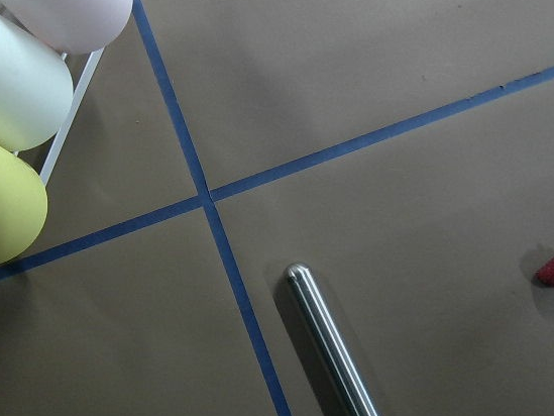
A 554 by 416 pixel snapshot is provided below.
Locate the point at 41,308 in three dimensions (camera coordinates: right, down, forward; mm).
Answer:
(-185, 79, 364)

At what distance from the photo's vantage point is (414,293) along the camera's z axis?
38.1 centimetres

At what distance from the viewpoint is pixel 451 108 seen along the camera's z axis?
39.8 cm

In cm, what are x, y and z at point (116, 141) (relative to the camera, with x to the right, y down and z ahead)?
(-13.1, -5.4, 38.0)

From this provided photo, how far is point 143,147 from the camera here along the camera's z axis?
381 millimetres

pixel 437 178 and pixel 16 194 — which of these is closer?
pixel 16 194

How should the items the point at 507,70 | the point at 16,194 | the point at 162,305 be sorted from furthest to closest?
1. the point at 507,70
2. the point at 162,305
3. the point at 16,194

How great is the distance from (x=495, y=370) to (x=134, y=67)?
0.383 meters

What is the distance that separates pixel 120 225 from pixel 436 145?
0.268 meters

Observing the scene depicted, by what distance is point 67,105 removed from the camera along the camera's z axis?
0.979 feet

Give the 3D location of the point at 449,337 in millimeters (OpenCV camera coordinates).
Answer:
(138, 104, 379)

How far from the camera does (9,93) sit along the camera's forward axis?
25.0cm

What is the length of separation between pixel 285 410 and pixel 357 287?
0.366ft

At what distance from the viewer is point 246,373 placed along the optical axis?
0.368 meters

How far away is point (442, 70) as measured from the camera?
400mm

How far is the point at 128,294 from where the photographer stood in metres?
0.369

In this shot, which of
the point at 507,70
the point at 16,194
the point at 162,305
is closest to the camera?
the point at 16,194

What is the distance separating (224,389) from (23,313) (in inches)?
6.64

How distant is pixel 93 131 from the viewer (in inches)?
14.94

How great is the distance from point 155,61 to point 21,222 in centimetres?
18.3

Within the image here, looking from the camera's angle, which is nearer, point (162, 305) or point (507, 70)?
point (162, 305)

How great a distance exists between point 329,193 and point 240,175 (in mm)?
74
